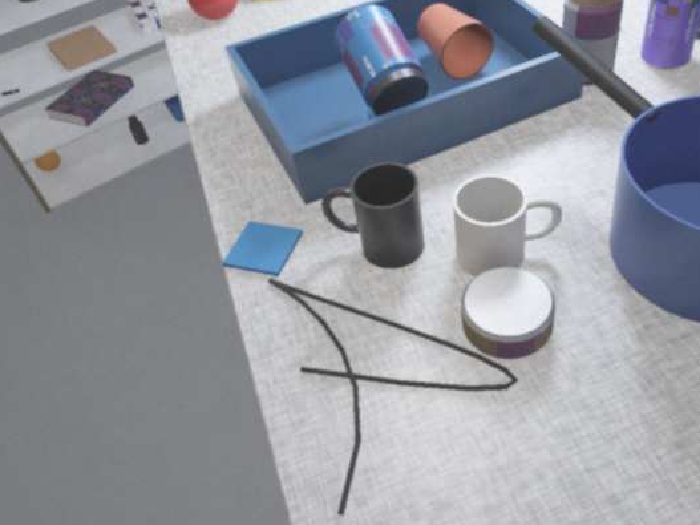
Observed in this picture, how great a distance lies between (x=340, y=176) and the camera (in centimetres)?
77.5

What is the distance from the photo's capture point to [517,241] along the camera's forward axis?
2.102 feet

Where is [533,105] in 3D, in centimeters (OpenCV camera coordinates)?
(22.6, -19.4, 82.0)

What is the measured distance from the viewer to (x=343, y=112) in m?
0.89

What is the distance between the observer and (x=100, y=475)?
4.952 feet

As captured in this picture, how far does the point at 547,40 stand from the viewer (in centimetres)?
70.8

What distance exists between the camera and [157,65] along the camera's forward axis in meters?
2.26

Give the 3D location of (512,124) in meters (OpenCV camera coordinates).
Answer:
(0.200, -0.171, 0.827)

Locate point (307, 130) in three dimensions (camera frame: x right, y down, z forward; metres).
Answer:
(-0.053, -0.167, 0.873)

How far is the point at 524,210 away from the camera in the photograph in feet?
2.04

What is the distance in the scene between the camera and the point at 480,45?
90.2 centimetres

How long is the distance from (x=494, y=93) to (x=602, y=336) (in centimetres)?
32.5

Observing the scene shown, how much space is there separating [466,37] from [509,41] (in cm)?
6.8

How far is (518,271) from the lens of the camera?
0.63 metres
